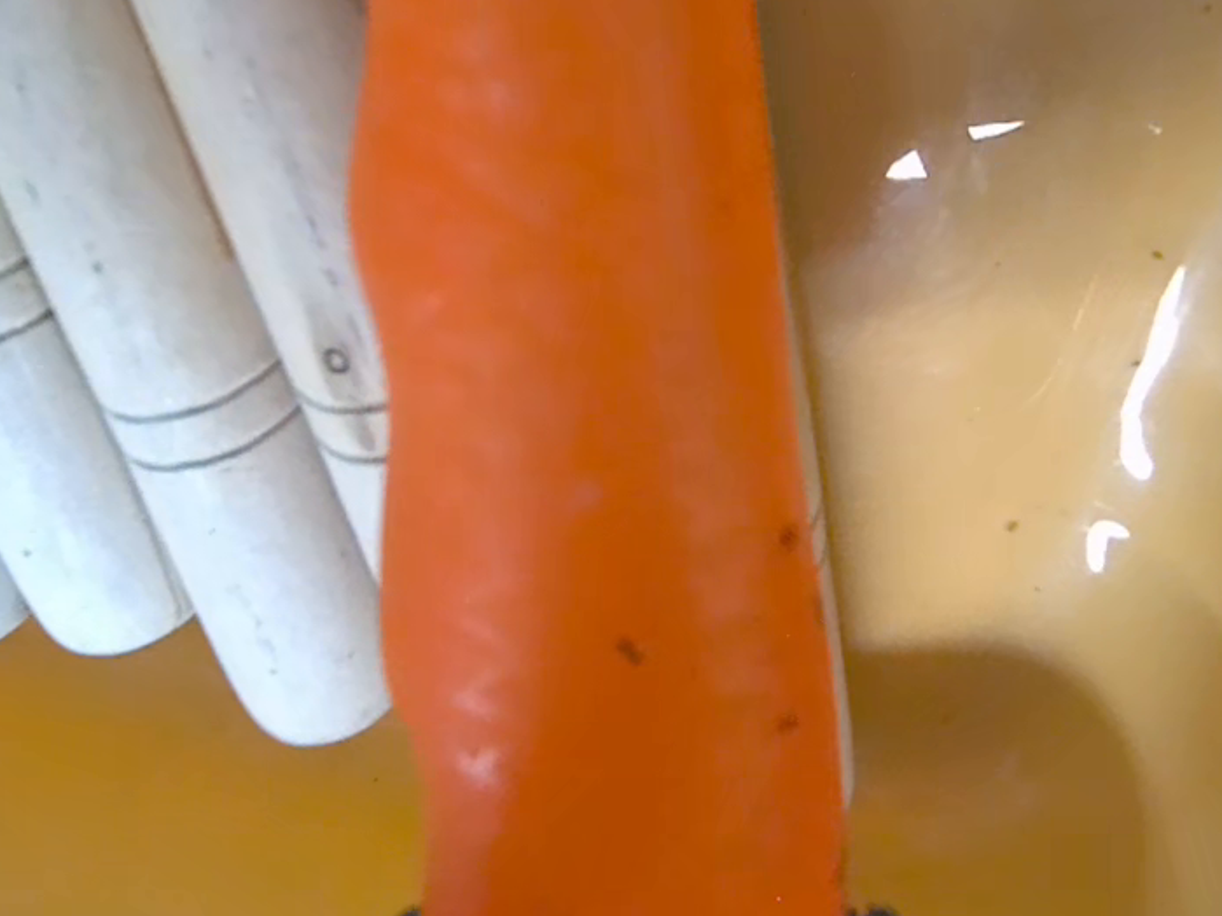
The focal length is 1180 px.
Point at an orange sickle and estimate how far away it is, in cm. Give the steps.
Pixel: (560, 177)
Opposite edges: (379, 329), (787, 287)
Span in the image = √((787 − 379)² + (329 − 287)²) = 410 px
True span ≈ 2.6 cm
Distance = focal length × true span / span in the image = 1180 × 2.6 / 410 = 7.5 cm
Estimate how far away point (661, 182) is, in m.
0.070
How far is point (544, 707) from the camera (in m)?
0.073
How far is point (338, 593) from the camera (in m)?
0.140
